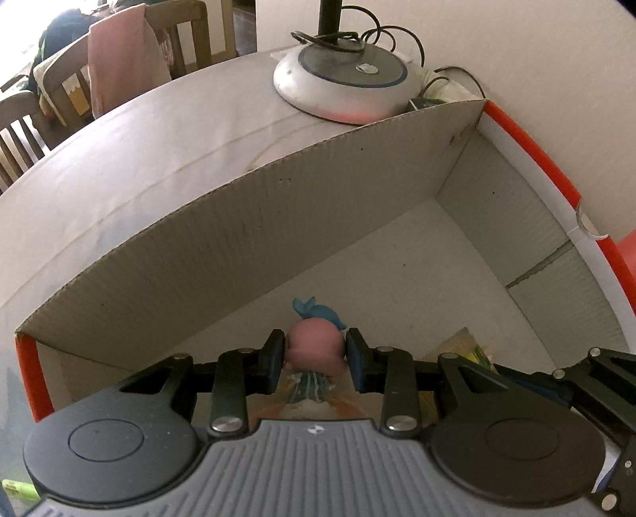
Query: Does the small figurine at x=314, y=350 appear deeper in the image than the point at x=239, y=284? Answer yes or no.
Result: No
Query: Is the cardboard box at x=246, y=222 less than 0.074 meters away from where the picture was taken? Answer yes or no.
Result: No
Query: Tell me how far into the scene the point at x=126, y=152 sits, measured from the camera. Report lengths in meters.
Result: It's 0.238 meters away.
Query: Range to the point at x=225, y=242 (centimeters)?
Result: Somewhere near 11.9 centimeters.
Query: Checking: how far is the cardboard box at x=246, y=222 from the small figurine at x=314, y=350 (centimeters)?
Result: That's roughly 6.3 centimeters.
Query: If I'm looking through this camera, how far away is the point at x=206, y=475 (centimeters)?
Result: I'd estimate 4.3 centimeters.
